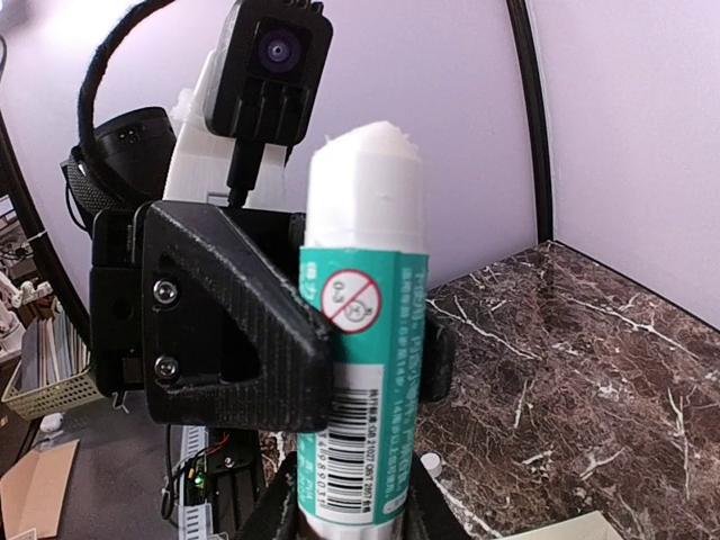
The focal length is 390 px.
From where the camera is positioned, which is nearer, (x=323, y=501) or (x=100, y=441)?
(x=323, y=501)

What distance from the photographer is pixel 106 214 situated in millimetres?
108

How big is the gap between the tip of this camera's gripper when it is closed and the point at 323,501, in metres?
0.033

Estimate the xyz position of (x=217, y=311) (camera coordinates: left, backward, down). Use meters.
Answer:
(0.037, -0.103, 0.011)

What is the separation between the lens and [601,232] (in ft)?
2.218

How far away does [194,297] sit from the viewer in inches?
3.90

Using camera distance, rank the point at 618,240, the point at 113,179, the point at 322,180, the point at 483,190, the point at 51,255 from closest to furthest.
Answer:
the point at 322,180 < the point at 113,179 < the point at 51,255 < the point at 618,240 < the point at 483,190

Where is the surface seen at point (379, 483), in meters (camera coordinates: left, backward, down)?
(-0.005, -0.062, 0.038)

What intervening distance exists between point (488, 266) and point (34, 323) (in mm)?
1103

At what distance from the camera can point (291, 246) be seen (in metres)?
0.132

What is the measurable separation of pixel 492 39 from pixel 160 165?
2.439ft

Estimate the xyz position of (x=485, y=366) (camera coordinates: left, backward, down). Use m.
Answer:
(-0.202, -0.537, 0.141)

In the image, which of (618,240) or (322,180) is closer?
(322,180)

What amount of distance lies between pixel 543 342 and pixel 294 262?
0.530 metres

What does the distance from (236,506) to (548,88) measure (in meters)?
0.921

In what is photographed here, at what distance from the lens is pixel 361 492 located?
0.200 feet

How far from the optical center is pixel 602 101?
1.811ft

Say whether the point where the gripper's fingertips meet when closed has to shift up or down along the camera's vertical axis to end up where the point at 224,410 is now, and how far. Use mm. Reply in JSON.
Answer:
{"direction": "up", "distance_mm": 22}

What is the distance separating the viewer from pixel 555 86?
652mm

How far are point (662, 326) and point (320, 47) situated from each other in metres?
0.644

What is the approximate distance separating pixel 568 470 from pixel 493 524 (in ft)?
0.354

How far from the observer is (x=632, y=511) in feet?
0.895

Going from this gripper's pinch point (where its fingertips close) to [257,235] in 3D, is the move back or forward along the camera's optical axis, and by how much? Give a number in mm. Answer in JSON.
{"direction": "forward", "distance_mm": 32}

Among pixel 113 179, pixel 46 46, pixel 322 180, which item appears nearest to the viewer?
pixel 322 180

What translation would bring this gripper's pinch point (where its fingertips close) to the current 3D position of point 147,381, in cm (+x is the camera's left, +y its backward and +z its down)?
(5.9, -0.5, -2.0)

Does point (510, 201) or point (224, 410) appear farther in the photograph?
point (510, 201)

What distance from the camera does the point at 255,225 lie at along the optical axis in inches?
4.91
